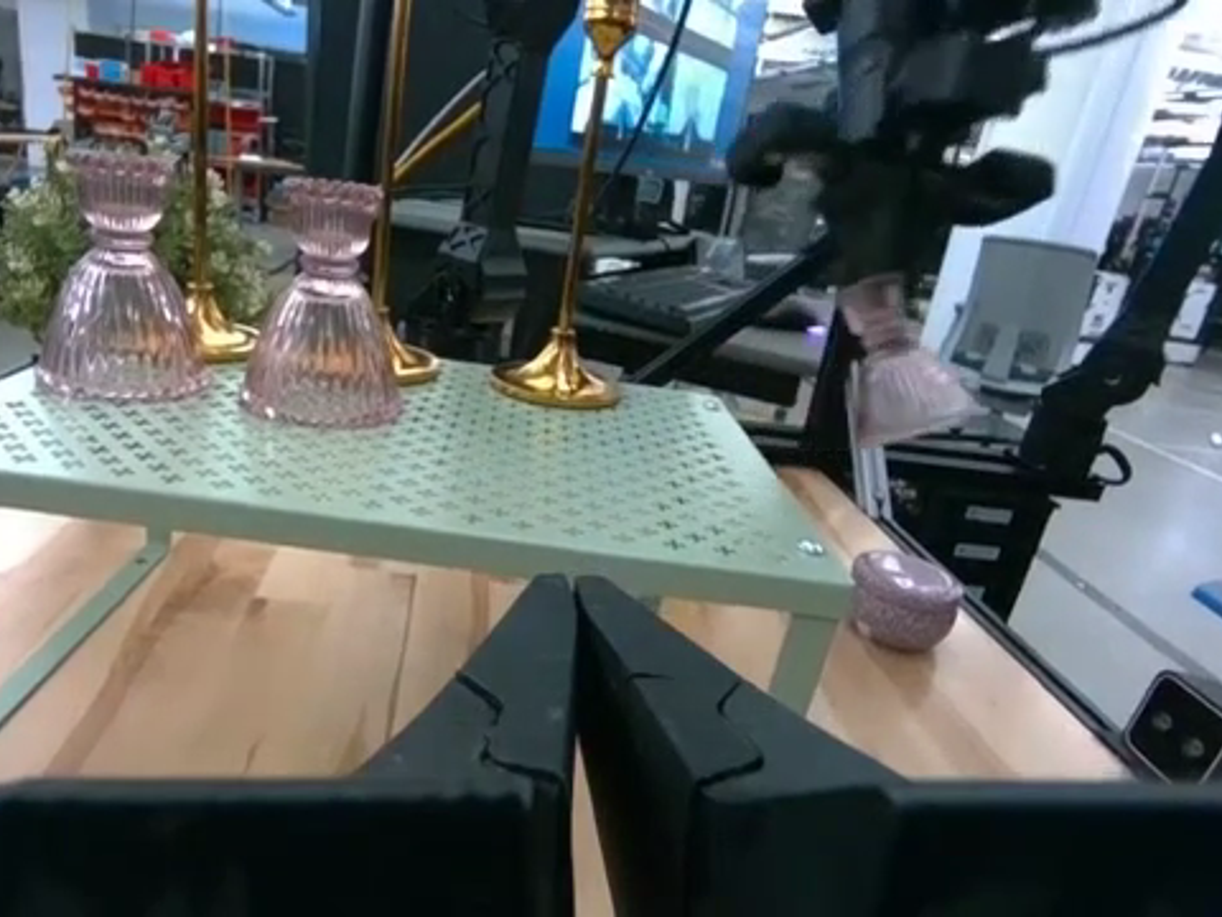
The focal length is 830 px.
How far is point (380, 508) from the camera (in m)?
0.27
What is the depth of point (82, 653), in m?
0.40
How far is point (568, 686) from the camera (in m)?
0.07
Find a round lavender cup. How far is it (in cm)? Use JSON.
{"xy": [907, 589], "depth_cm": 44.9}
